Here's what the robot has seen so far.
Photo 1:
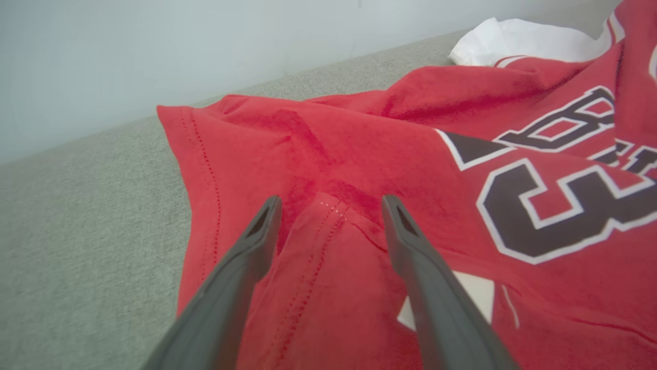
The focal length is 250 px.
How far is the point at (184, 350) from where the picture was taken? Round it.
Around 2 inches
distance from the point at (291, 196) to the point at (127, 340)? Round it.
Around 4 inches
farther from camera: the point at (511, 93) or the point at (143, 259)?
The point at (511, 93)
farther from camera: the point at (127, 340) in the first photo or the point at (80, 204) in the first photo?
The point at (80, 204) in the first photo
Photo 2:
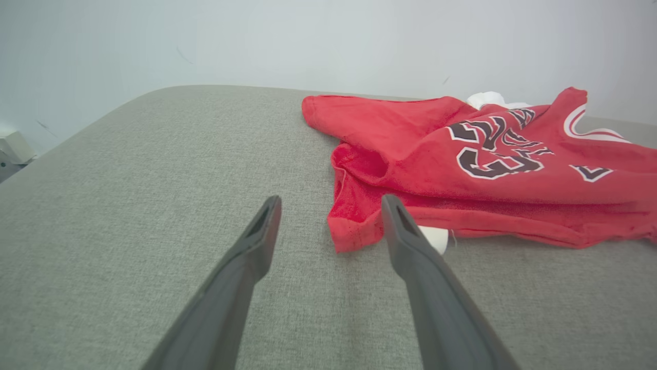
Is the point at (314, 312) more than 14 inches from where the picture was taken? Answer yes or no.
No
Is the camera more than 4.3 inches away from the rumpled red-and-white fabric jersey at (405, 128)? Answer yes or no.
Yes
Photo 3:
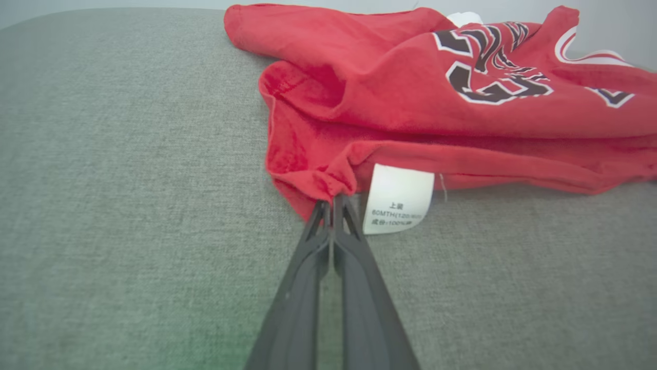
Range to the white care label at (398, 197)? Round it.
Around 4 inches
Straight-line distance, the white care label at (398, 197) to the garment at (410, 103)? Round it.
Around 2 inches
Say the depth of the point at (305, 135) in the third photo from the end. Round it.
Around 6 inches
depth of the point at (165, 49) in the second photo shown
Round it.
Around 21 inches
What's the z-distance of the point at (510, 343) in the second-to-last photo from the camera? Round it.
Around 6 inches
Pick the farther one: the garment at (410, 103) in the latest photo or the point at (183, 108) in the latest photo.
The point at (183, 108) in the latest photo
